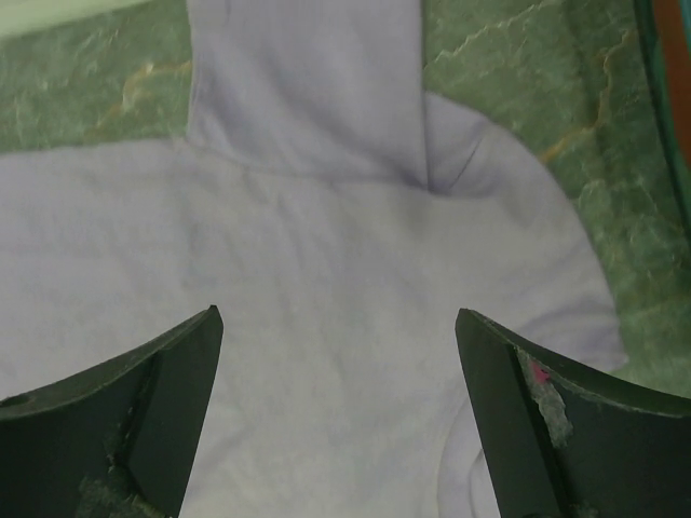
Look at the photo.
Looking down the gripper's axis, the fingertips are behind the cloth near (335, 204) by 0.115 meters.
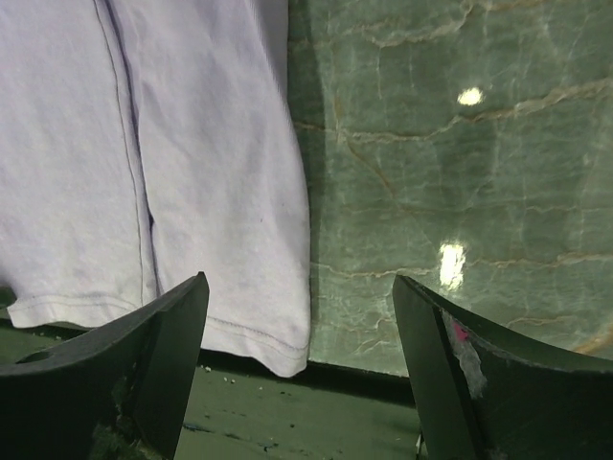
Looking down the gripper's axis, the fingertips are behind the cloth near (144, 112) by 0.089 meters.
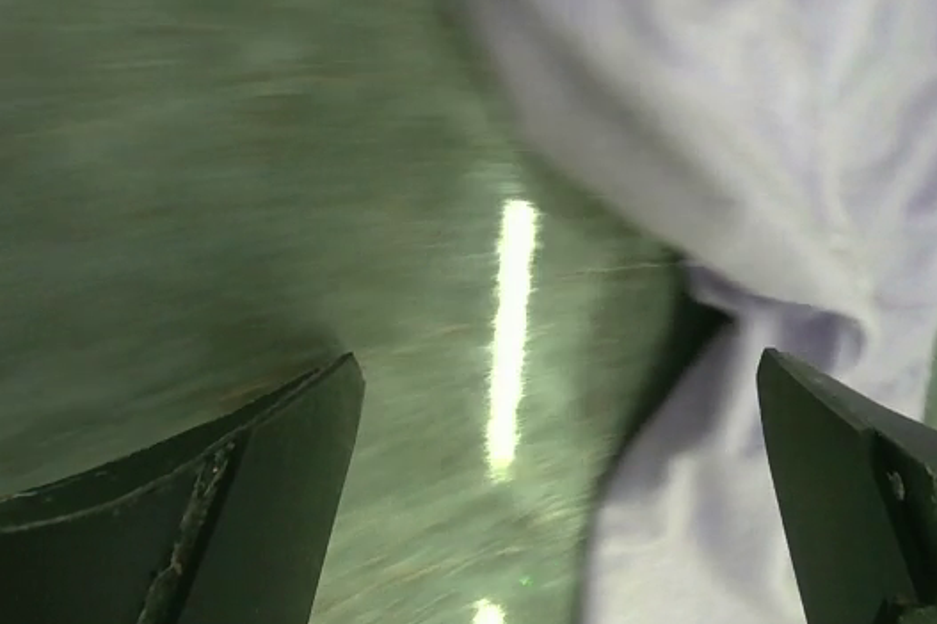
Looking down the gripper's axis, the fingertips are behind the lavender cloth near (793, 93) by 0.085 meters.
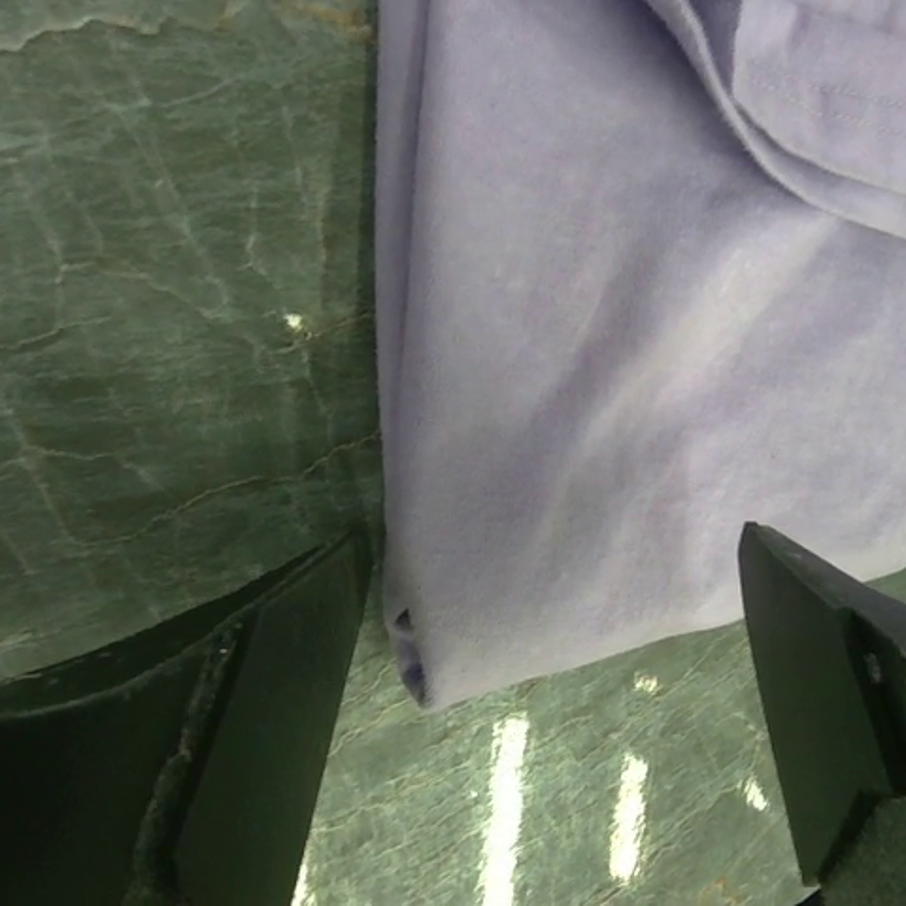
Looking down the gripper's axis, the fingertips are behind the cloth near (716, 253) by 0.063 meters.
